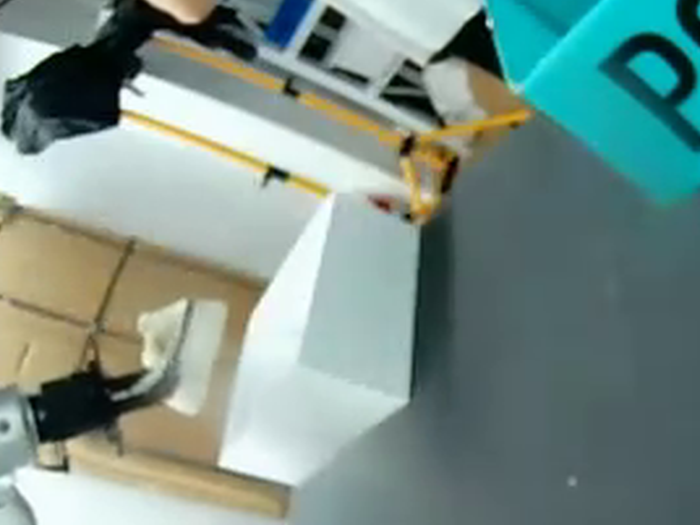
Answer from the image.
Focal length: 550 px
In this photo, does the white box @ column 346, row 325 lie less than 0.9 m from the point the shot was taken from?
Yep
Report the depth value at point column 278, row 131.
2.37 m
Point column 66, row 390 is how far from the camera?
0.55 m
